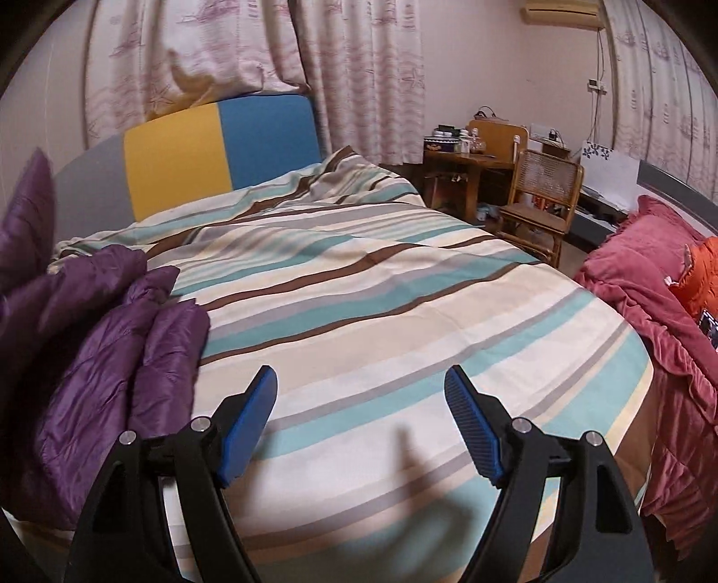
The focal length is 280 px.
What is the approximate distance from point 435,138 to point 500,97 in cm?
89.1

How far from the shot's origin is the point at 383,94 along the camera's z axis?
1033mm

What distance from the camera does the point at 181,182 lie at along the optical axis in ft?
2.393

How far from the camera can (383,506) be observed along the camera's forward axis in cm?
11.7

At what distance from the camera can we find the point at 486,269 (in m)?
0.302

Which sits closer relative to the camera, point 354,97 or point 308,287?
point 308,287

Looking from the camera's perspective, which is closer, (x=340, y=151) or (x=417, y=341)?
(x=417, y=341)

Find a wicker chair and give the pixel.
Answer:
(539, 202)

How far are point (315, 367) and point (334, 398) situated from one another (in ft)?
0.107

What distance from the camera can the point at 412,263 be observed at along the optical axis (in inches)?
12.33

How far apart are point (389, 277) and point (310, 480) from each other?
8.43 inches

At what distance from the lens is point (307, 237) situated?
35.0cm

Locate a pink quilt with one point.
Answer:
[651, 292]

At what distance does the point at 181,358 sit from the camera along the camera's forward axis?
0.172m

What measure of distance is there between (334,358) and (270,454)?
8.8 cm

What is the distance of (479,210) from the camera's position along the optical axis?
4.718 feet

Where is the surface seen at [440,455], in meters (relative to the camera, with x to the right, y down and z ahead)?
(0.049, 0.092, 0.140)

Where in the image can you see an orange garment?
(700, 274)

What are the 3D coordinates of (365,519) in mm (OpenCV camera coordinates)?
(3, 115, 111)

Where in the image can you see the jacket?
(112, 350)

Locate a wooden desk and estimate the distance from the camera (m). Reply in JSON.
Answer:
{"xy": [458, 157], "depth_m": 1.188}

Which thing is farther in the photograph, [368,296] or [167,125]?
[167,125]
